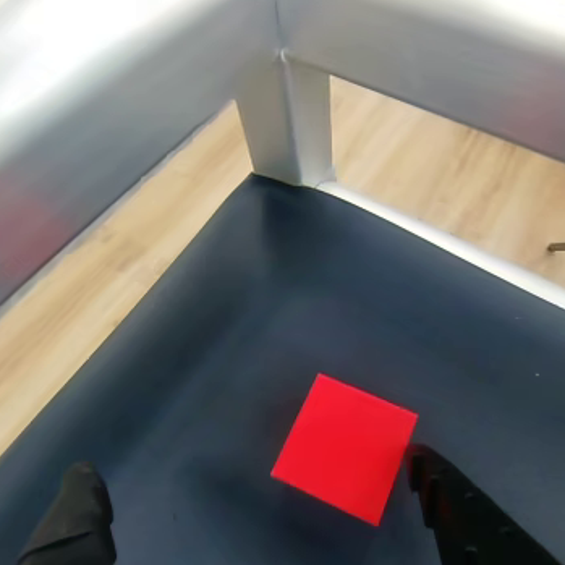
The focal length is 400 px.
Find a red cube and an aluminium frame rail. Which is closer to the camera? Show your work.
Red cube: at (344, 447), depth ≈ 11.5 cm
Aluminium frame rail: at (478, 26), depth ≈ 8.5 cm
Compare the depths: 8.5 < 11.5
Answer: aluminium frame rail
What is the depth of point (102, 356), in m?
0.15
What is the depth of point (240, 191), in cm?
17.5
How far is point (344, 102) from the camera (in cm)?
122.6
